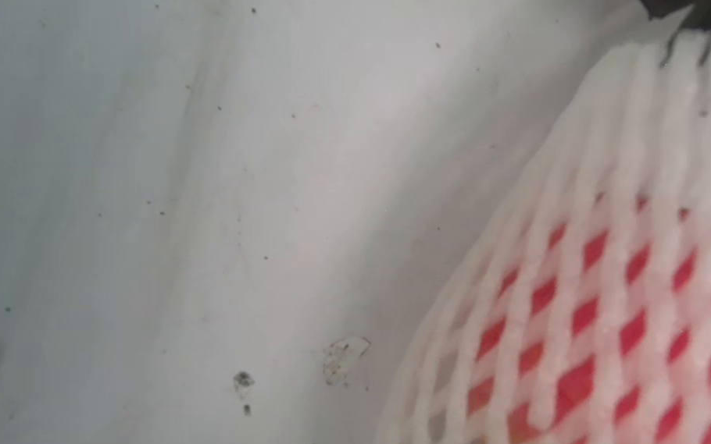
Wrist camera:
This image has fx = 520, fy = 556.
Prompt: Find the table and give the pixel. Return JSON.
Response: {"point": [43, 247]}

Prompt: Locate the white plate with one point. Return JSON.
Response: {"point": null}

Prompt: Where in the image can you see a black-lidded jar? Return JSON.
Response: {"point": null}

